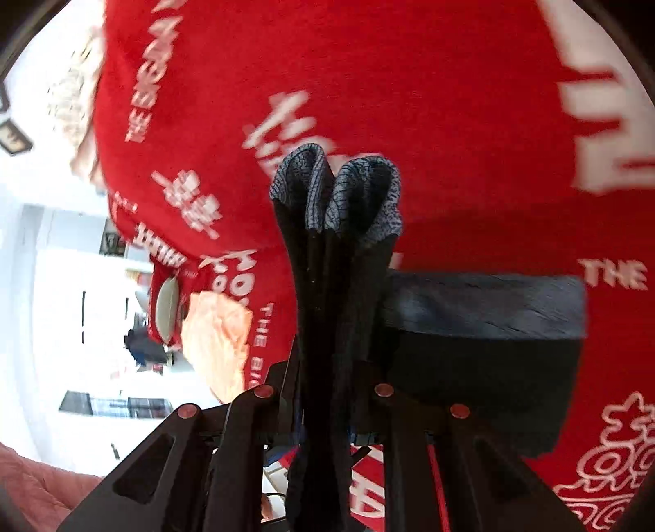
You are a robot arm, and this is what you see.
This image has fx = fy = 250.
Given the spot at <456, 415> and the spot at <167, 214>, return the one farther from the camera. Answer: spot at <167, 214>
closer to camera: the spot at <135, 354> or the spot at <220, 252>? Answer: spot at <220, 252>
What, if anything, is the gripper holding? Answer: It is holding a folded piece of dark cloth with a patterned grey-blue top edge.
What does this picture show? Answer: A black gripper holds a folded dark cloth before a large red fabric with white lettering and drawings, with a bright room visible on the left.
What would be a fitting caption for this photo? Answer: A gripper pinches dark fabric in front of red material printed with white words and designs.
the pale orange cloth at <221, 336> or the point at <336, 287> nearer to camera Answer: point at <336, 287>
Distance from camera to the spot at <238, 375>: does it exceed 30 centimetres? Answer: Yes.
